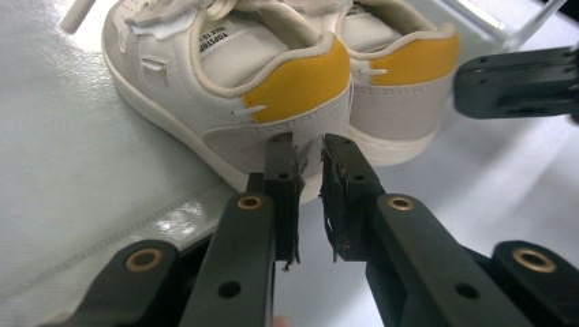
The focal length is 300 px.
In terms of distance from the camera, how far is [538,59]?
0.122 metres

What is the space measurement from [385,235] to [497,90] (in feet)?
0.320

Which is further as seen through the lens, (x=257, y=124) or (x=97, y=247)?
(x=97, y=247)

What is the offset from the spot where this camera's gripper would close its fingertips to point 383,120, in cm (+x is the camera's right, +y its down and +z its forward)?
(2.7, -2.4, 0.5)

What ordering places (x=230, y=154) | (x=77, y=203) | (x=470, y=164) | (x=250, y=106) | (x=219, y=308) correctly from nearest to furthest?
1. (x=219, y=308)
2. (x=250, y=106)
3. (x=230, y=154)
4. (x=77, y=203)
5. (x=470, y=164)

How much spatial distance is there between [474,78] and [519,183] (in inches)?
4.06

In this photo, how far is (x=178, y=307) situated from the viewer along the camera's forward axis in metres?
0.060

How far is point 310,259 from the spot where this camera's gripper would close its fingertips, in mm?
46

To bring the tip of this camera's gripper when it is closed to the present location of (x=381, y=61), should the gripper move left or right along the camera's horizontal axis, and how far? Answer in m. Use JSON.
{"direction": "right", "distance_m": 0.021}

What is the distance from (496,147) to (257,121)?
0.619 feet

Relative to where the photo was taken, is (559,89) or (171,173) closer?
(559,89)

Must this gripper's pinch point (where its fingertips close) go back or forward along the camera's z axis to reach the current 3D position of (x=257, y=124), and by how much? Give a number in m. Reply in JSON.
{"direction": "back", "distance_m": 0.024}

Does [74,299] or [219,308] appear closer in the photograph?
[219,308]

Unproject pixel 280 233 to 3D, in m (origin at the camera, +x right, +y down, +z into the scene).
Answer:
(-0.002, 0.019, 0.080)

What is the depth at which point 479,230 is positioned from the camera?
163mm

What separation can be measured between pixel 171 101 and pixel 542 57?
15.0cm

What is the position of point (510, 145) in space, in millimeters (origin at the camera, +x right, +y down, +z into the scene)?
(155, -12, 204)

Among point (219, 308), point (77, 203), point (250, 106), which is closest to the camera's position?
point (219, 308)

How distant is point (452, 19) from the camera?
0.273 meters

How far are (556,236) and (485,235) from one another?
0.047m

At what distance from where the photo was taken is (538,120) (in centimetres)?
22.5

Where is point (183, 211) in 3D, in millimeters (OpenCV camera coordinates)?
(-48, 23, 136)

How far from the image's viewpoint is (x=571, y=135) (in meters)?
0.222

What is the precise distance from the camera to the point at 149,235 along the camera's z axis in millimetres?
128

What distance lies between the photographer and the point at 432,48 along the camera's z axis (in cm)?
9.9

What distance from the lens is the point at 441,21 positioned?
267mm

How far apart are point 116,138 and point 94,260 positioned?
6.1cm
